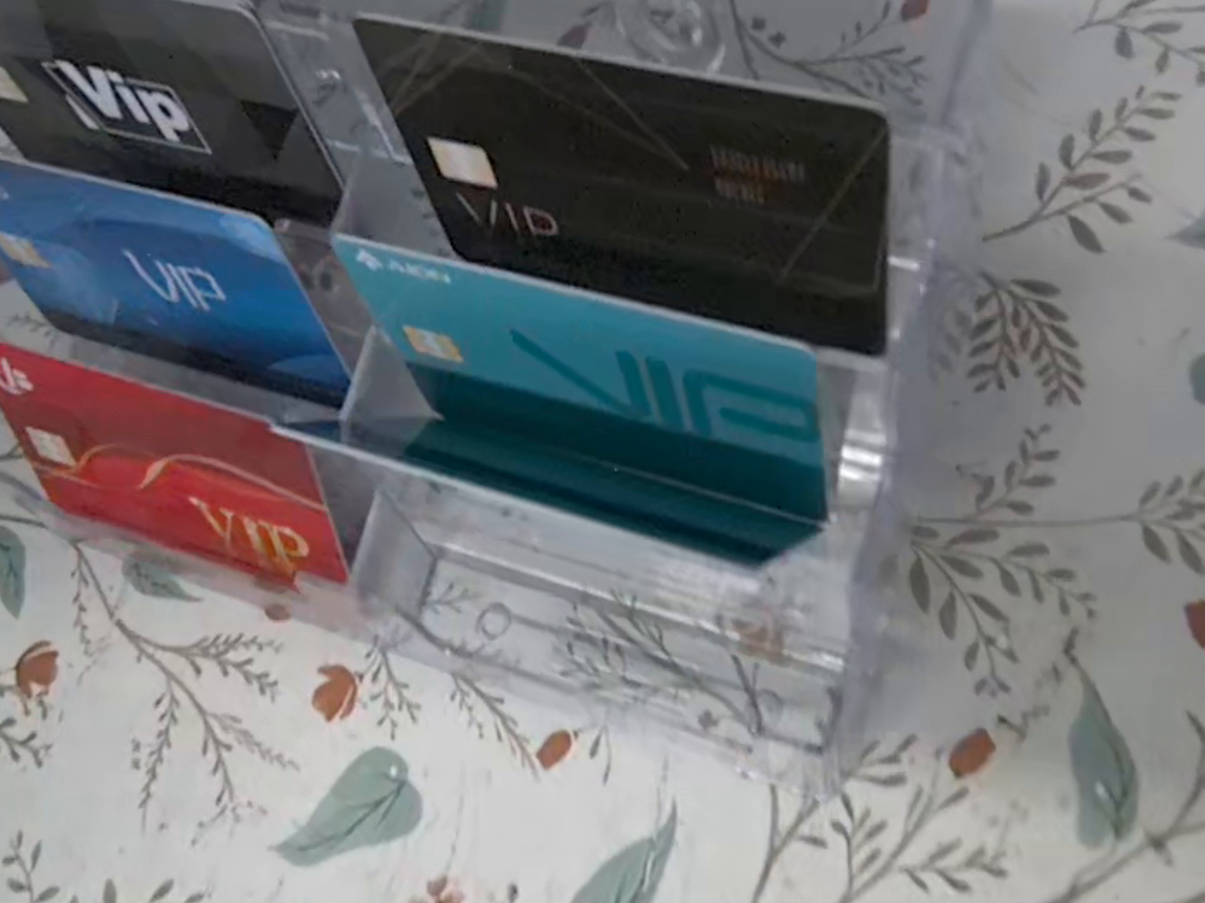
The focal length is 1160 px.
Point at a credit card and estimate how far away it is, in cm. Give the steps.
Location: (675, 189)
Edge pixels: (406, 142), (886, 233)
Apparent size = √((886 − 406)² + (233 − 142)²) = 489 px
True size ≈ 8.4 cm
Distance = focal length × true size ÷ apparent size = 1160 × 8.4 ÷ 489 = 19.9 cm
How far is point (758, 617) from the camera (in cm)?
24.2
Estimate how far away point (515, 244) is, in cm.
21.5
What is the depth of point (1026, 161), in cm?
25.8
